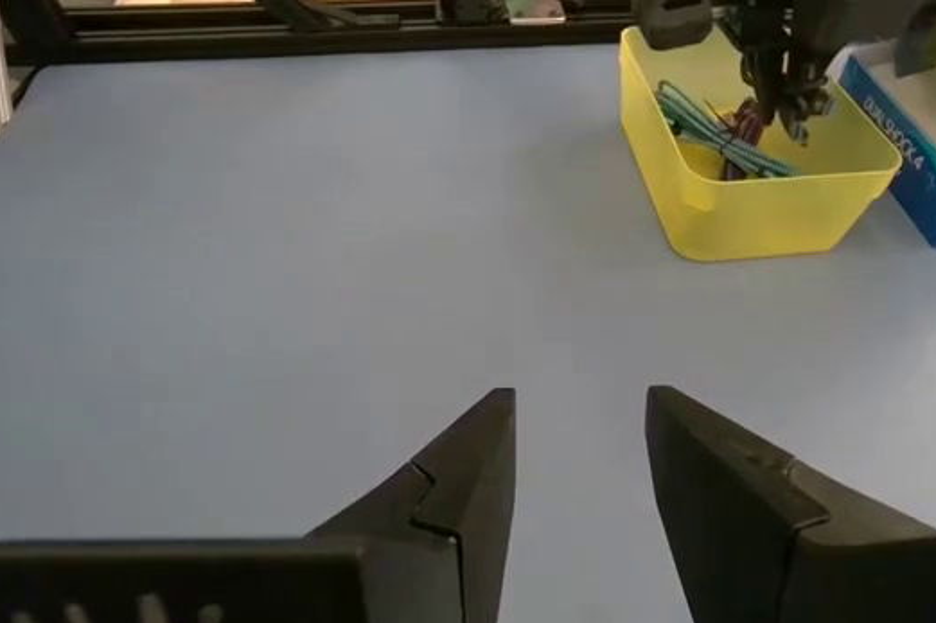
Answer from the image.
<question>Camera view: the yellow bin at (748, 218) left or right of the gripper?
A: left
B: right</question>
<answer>B</answer>
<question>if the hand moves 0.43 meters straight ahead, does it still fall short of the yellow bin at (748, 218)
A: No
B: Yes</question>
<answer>A</answer>
